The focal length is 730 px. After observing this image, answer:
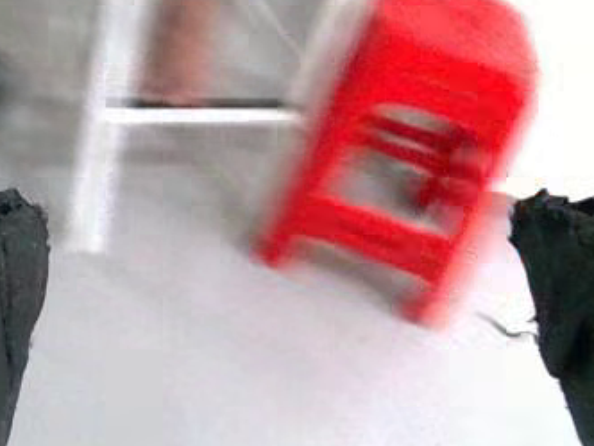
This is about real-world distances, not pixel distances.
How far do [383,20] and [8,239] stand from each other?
0.959 m

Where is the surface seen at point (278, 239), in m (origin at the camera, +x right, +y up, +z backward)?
(-0.032, -0.025, -1.186)

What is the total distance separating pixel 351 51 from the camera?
1052 mm

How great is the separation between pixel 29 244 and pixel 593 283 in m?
0.071

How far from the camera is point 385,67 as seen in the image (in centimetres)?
99.2

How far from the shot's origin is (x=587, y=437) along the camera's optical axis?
0.095 m

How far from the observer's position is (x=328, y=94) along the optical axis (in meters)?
1.085

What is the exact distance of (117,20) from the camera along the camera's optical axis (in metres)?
0.884

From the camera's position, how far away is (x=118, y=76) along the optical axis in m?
0.929

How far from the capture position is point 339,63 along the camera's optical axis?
1.070 m

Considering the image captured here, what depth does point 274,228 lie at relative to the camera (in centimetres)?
118.2

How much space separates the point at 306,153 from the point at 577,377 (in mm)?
1018

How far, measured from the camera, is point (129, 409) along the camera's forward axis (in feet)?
3.132

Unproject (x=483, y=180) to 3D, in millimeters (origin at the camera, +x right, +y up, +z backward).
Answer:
(261, 62, -1062)

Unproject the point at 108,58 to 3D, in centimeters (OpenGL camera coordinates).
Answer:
(-24.7, 21.4, -92.2)
